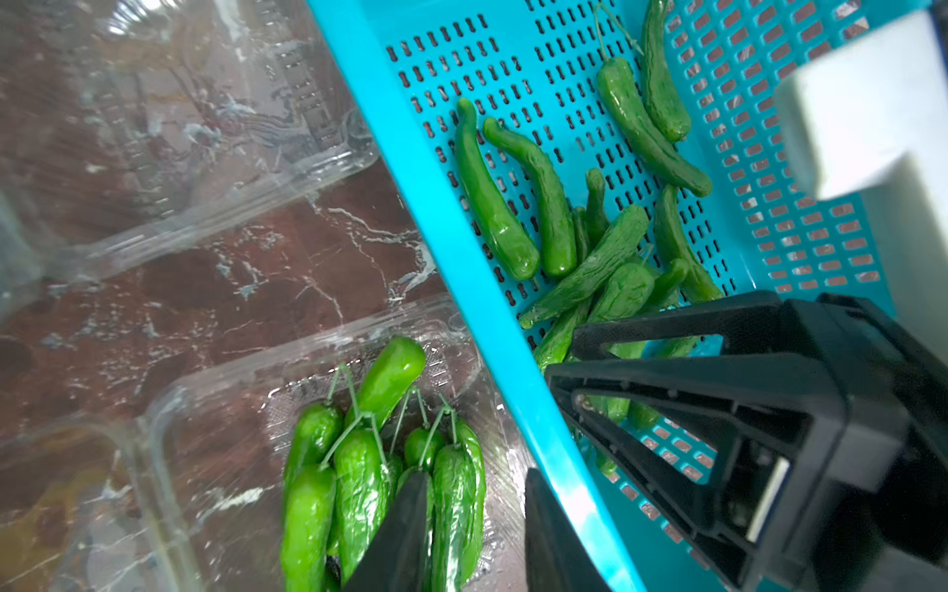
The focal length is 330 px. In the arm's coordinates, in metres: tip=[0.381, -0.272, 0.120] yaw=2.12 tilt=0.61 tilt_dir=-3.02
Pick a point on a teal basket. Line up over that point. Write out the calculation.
Teal basket: at (511, 54)
Spot straight below the gripper: (424, 402)
Error right in the image ≈ 0.052 m
Error up in the image ≈ 0.204 m
Image right, in the arm's axes = (cos(yaw), sin(yaw)) = (cos(2.12), sin(2.12)) = (-0.522, 0.853)
Image up, in the arm's axes = (-sin(yaw), cos(yaw)) = (-0.853, -0.522)
Move = error right * image right + error up * image up = 0.052 * (-0.522, 0.853) + 0.204 * (-0.853, -0.522) = (-0.201, -0.062) m
Goal = tip + move = (0.381, -0.272) + (-0.201, -0.062) = (0.180, -0.334) m
Distance to move = sqrt((-0.201)^2 + (-0.062)^2) = 0.210 m
Already lined up (within 0.02 m)? 0.210 >= 0.02, so no
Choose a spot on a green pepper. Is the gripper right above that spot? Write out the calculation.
Green pepper: at (508, 241)
Spot straight below the gripper: (424, 402)
Error right in the image ≈ 0.043 m
Error up in the image ≈ 0.086 m
Image right, in the arm's axes = (cos(yaw), sin(yaw)) = (cos(2.12), sin(2.12)) = (-0.522, 0.853)
Image up, in the arm's axes = (-sin(yaw), cos(yaw)) = (-0.853, -0.522)
Move = error right * image right + error up * image up = 0.043 * (-0.522, 0.853) + 0.086 * (-0.853, -0.522) = (-0.096, -0.008) m
Goal = tip + move = (0.381, -0.272) + (-0.096, -0.008) = (0.285, -0.280) m
Distance to move = sqrt((-0.096)^2 + (-0.008)^2) = 0.096 m
Lined up (within 0.02 m)? 0.096 >= 0.02, so no
